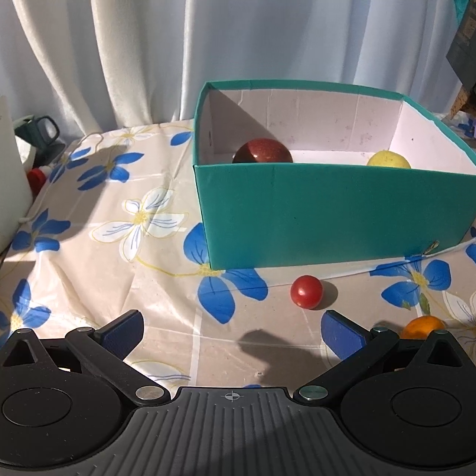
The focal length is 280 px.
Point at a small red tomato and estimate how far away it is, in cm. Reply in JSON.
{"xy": [307, 289], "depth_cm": 20.9}
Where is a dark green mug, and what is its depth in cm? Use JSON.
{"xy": [29, 128], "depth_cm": 37.2}
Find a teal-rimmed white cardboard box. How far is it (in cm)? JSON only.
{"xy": [326, 206], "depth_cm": 19.2}
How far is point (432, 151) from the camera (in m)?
0.271
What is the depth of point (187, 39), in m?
0.344
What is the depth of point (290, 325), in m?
0.211
